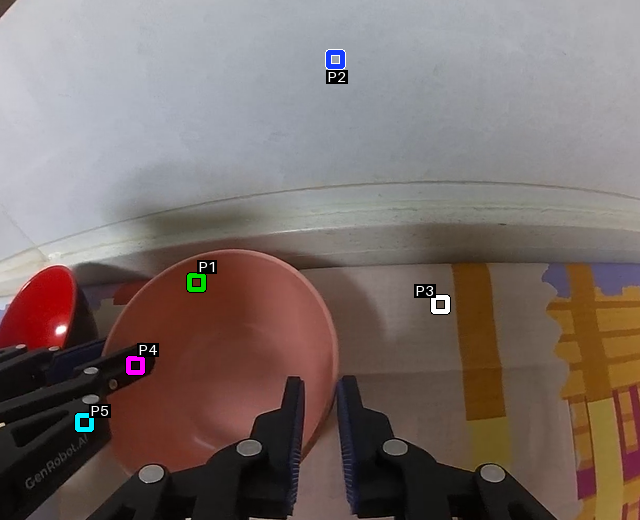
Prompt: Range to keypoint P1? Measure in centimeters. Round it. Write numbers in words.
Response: Seventeen centimetres

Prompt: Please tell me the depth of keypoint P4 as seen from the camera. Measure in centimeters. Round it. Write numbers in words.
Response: Fourteen centimetres

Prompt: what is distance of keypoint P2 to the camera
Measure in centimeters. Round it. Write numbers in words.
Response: Twelve centimetres

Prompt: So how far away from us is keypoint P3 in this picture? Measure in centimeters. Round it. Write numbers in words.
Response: Eighteen centimetres

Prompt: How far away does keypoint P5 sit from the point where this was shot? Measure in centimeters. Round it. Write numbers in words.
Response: Eight centimetres

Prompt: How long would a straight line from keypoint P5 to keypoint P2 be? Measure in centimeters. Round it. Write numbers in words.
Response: Seventeen centimetres

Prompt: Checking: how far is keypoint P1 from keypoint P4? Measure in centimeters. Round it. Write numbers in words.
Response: Six centimetres

